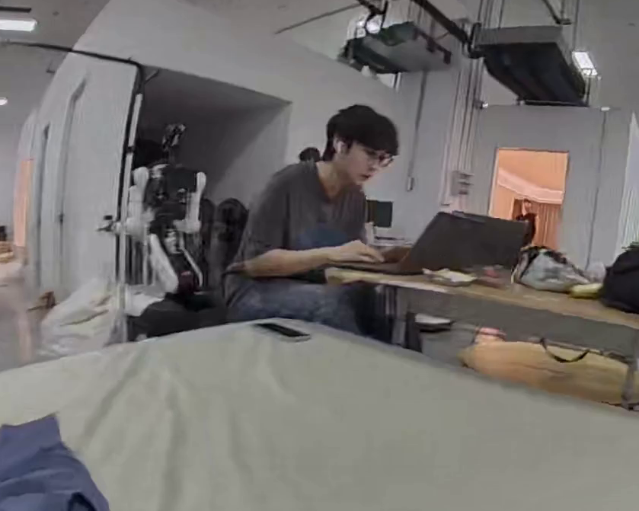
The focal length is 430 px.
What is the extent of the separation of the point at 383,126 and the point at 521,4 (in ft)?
20.18

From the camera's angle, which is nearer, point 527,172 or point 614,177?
point 614,177

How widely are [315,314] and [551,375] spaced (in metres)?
0.80

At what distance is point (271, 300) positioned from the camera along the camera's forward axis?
54.67 inches

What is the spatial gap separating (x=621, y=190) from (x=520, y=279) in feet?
16.69

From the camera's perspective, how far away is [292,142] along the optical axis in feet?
17.05

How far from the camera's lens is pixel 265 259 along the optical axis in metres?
1.43

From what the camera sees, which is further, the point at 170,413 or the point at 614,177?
the point at 614,177

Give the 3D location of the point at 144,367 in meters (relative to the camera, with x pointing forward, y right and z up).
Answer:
(0.775, -0.337, -0.183)

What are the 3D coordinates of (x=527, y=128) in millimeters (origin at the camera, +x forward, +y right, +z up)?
(5777, 2851, 2006)

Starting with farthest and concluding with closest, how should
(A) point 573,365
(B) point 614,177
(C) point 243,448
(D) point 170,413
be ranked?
1. (B) point 614,177
2. (A) point 573,365
3. (D) point 170,413
4. (C) point 243,448

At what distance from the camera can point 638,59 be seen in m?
5.74

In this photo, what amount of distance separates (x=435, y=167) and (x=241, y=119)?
2729 millimetres

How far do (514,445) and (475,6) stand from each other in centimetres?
639.2

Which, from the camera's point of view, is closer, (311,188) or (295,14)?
(311,188)

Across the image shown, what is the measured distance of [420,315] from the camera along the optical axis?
4.833 feet

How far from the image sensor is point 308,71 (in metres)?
5.26

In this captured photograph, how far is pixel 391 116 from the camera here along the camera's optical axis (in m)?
6.25

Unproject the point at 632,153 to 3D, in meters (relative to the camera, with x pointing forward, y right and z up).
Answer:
(4.999, 4.197, 1.732)

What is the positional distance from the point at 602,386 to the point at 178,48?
4617 millimetres

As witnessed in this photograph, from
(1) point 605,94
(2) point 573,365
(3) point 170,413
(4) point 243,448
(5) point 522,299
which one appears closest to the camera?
(4) point 243,448

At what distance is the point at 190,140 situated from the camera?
614.2 centimetres

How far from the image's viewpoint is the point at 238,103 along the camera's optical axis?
5.18 metres
